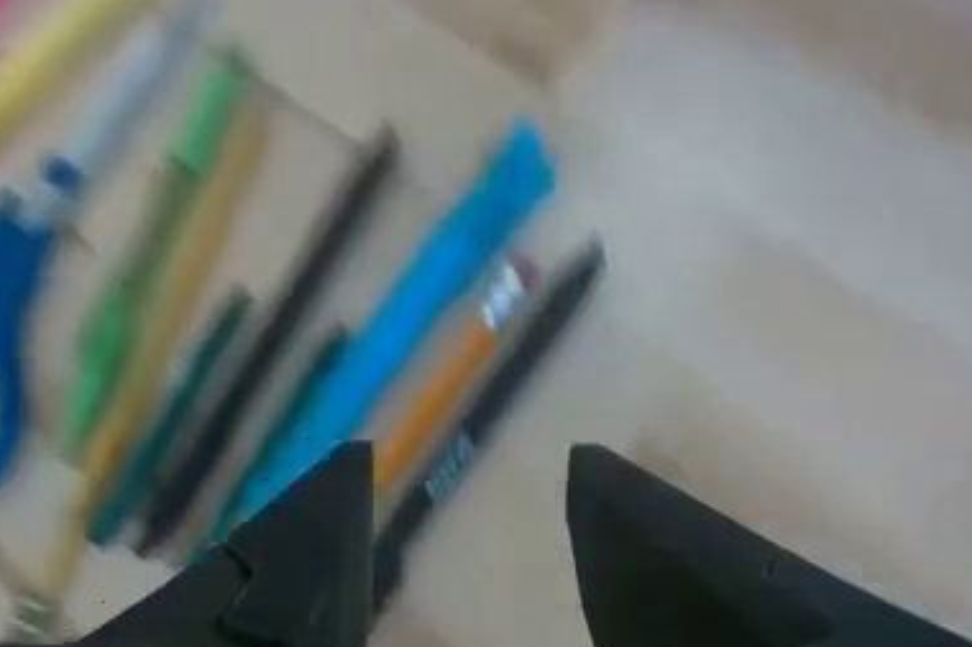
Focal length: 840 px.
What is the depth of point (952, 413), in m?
0.205
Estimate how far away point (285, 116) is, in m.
0.261
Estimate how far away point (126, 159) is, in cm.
27.3
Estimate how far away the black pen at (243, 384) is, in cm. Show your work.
True size ≈ 14.7 cm
Endpoints: (140, 554), (395, 134)
Size in the image = √((395 − 140)² + (554 − 134)²) = 491 px
Distance = focal length × true size / size in the image = 840 × 14.7 / 491 = 25.1 cm
